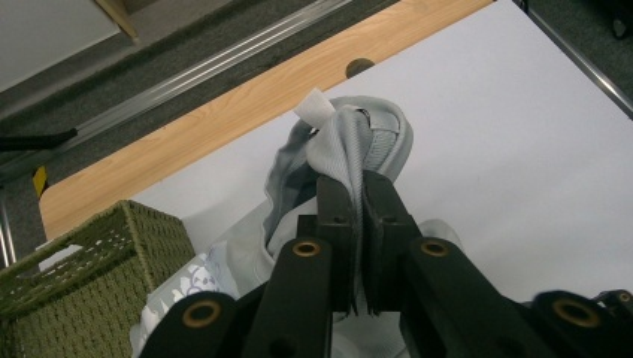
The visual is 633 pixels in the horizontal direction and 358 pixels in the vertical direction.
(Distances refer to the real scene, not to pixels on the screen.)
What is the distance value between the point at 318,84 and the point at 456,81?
7.79 inches

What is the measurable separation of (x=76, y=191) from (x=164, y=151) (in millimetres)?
156

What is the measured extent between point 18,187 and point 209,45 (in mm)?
887

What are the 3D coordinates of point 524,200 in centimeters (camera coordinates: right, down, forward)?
(25.7, 2.6, 39.8)

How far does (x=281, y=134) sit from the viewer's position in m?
0.466

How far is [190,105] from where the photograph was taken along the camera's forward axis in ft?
3.906

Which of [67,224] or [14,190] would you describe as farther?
[14,190]

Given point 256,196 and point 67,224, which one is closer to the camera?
point 256,196

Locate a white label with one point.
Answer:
[314,105]

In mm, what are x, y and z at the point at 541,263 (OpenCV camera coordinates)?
(263, 99, 377)

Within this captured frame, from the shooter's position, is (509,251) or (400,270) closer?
(400,270)

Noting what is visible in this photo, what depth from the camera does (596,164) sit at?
0.397 m

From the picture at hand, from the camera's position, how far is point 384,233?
3.08 inches

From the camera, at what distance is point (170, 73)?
122.8cm

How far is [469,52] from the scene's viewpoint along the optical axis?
0.460 metres

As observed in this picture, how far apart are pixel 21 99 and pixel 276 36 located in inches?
40.40

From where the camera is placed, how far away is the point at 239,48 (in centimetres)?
120.0

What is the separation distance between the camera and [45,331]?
1.414 feet
